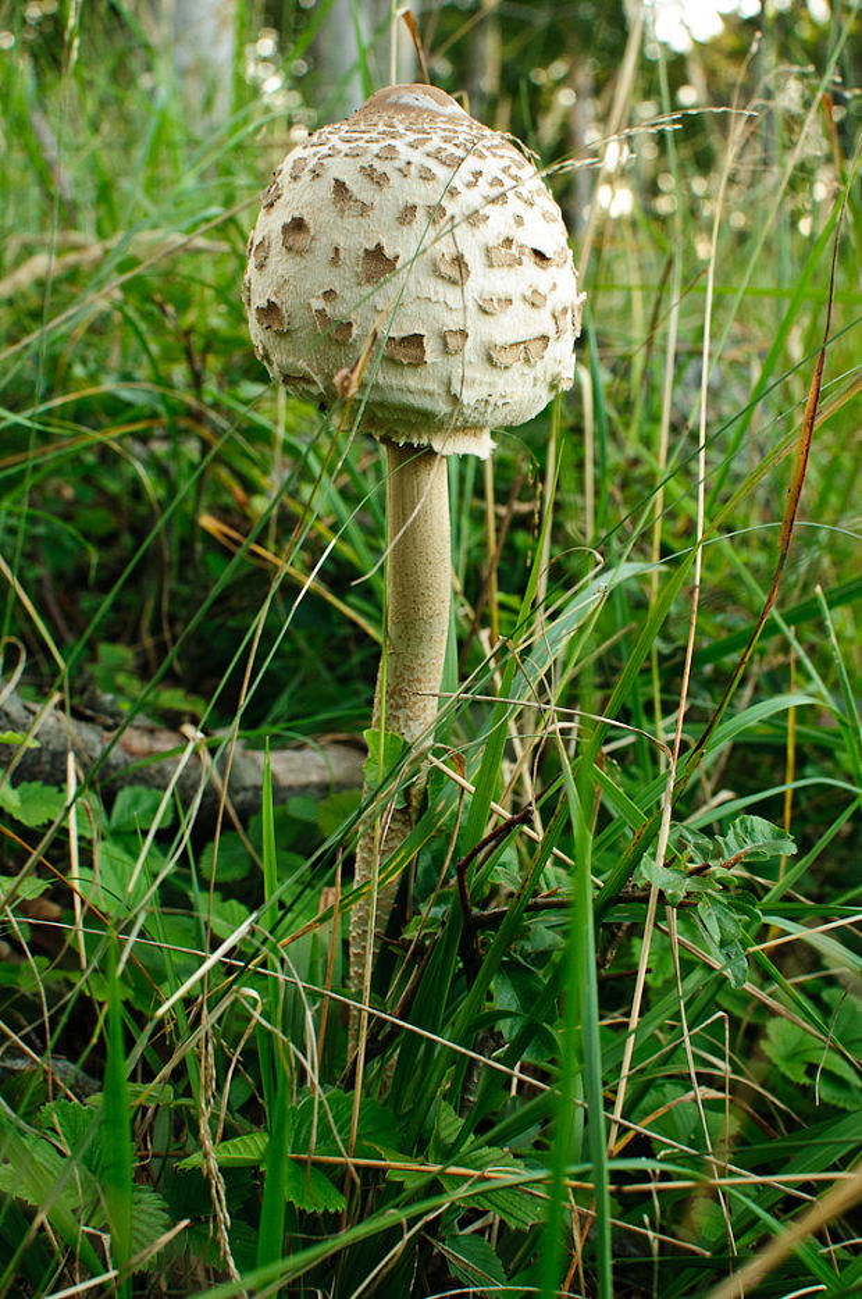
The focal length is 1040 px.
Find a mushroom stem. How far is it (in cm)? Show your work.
Pixel: (405, 671)
Opposite edges: (355, 1021), (426, 449)
Size in the image = √((426 − 355)² + (1021 − 449)²) = 576 px
Real size ≈ 15.3 cm
Depth = focal length × real size ÷ size in the image = 1040 × 15.3 ÷ 576 = 27.6 cm
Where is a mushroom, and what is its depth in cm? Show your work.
Pixel: (417, 342)
Opposite edges: (362, 989), (417, 85)
Size in the image = √((417 − 362)² + (989 − 85)²) = 906 px
Real size ≈ 20.6 cm
Depth = focal length × real size ÷ size in the image = 1040 × 20.6 ÷ 906 = 23.6 cm
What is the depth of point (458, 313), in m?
0.231
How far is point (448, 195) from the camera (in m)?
0.232
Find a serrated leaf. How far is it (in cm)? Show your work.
Pixel: (497, 1192)
Opposite edges: (463, 1156), (537, 1221)
Size in the image = √((537 − 463)² + (1221 − 1156)²) = 98 px
Real size ≈ 2.0 cm
Depth = focal length × real size ÷ size in the image = 1040 × 2.0 ÷ 98 = 21.2 cm
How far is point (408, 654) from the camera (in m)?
0.283
